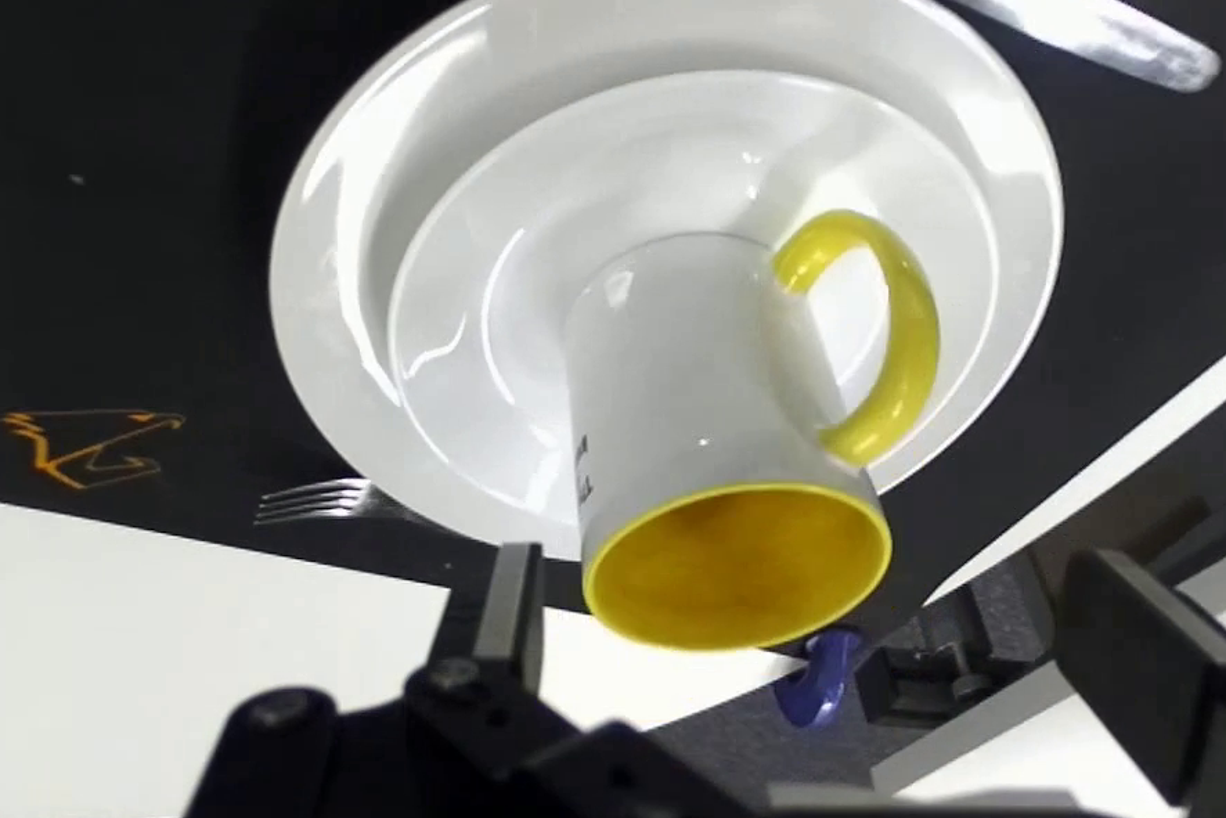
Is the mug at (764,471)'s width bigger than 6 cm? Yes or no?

Yes

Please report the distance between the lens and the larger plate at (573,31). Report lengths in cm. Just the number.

22.3

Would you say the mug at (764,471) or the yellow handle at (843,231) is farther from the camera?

yellow handle

